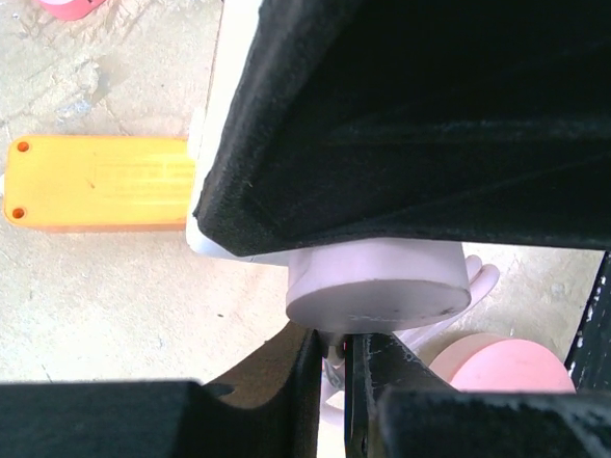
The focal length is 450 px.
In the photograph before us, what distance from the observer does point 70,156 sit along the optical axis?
258mm

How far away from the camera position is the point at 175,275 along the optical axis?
11.04 inches

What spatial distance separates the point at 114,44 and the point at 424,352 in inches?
11.02

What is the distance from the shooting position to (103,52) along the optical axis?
302 millimetres

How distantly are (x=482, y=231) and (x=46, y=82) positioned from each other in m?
0.313

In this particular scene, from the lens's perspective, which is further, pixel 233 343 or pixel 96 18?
pixel 96 18

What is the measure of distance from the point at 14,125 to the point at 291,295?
0.278m

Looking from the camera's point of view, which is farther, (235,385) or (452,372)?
(452,372)

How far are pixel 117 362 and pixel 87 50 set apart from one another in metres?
0.195

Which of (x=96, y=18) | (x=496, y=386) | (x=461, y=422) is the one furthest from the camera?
(x=96, y=18)

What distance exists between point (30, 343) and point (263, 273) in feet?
0.438

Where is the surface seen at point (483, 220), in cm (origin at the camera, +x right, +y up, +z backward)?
(2.5, 0.1, -6.1)

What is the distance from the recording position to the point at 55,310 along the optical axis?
0.276m

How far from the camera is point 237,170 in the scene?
59mm

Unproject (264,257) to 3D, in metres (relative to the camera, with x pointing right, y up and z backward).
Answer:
(-0.008, -0.006, -0.094)

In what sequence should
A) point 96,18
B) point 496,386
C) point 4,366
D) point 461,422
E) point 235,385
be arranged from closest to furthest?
point 461,422, point 235,385, point 496,386, point 4,366, point 96,18

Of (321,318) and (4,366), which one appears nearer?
(321,318)

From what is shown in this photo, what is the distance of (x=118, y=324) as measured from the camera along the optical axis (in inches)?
10.83

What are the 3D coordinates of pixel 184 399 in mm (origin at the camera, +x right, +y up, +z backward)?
(-10, -14, -37)

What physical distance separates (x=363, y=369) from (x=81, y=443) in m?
0.065

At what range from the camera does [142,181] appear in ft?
0.844

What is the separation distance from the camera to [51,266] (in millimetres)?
280

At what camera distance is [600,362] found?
275 millimetres
